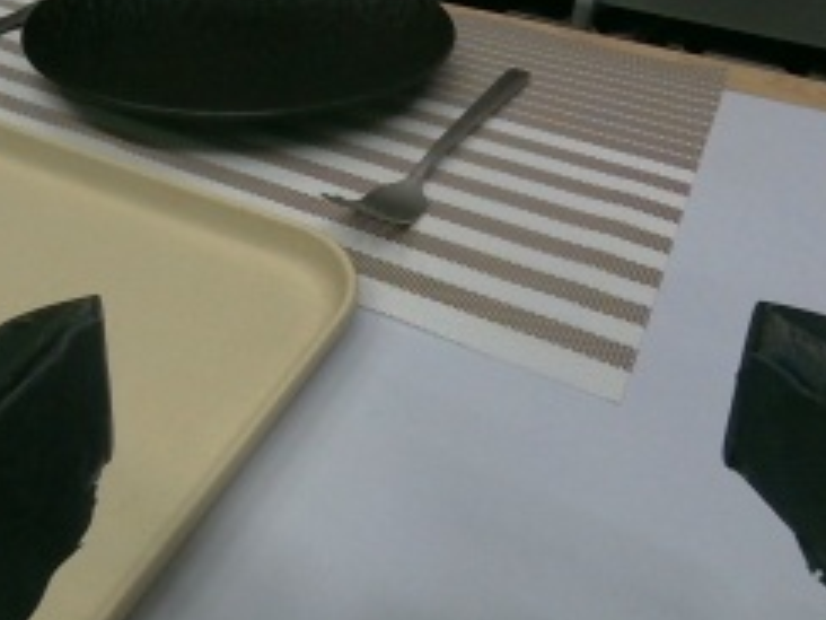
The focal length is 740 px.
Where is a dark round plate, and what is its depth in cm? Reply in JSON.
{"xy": [218, 35], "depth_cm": 38.3}
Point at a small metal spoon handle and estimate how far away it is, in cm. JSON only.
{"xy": [512, 83], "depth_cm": 36.6}
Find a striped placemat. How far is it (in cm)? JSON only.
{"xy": [526, 265], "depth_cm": 25.7}
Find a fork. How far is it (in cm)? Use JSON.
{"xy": [390, 204], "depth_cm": 28.1}
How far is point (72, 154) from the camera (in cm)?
27.7
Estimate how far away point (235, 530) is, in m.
0.176
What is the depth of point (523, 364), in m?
0.221
